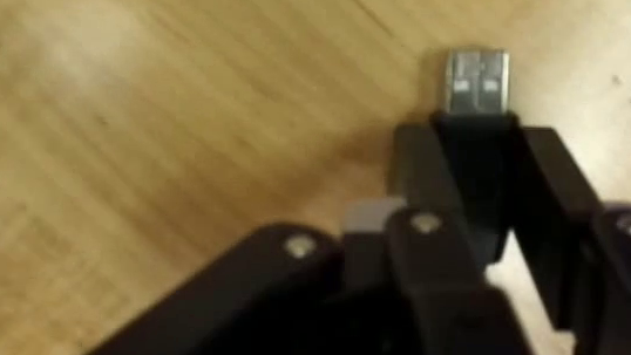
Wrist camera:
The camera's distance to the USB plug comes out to 169 mm.
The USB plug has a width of 13 mm.
